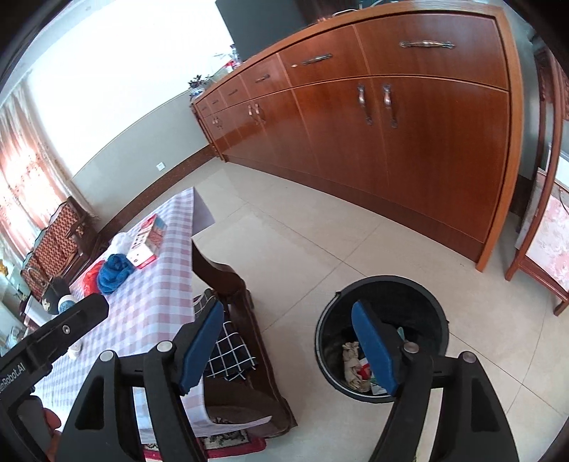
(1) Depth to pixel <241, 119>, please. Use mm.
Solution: About 1240 millimeters.
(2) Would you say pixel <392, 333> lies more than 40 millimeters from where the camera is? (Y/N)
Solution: Y.
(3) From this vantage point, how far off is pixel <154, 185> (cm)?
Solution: About 229.4 centimeters.
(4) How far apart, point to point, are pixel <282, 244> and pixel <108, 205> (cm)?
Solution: About 250.4 centimeters.
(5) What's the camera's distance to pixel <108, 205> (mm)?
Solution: About 2031 millimeters.
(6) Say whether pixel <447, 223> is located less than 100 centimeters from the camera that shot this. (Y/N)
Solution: Y.
